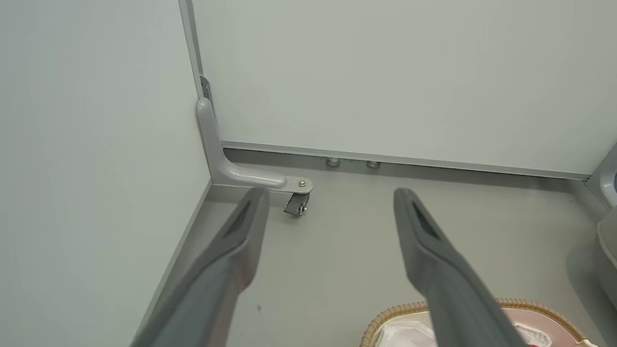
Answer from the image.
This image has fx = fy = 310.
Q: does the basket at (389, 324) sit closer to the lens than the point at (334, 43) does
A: yes
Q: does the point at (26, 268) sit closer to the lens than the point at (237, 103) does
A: yes
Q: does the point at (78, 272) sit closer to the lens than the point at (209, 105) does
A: yes
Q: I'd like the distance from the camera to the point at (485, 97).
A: approx. 62.6 cm
